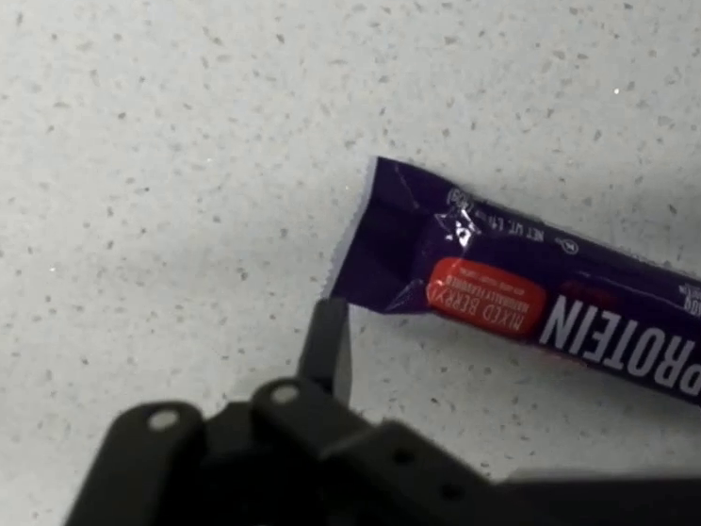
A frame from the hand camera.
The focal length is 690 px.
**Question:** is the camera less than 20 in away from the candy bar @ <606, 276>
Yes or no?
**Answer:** yes

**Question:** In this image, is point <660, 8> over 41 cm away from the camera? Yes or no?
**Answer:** no

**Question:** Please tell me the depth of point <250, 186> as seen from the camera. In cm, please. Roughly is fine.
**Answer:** It's about 22 cm away.

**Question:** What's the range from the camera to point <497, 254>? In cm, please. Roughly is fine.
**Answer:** Approximately 21 cm.

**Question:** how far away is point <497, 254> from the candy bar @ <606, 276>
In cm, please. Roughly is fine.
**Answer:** I'd say 4 cm.

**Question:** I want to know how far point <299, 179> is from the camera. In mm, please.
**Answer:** Estimated at 221 mm.

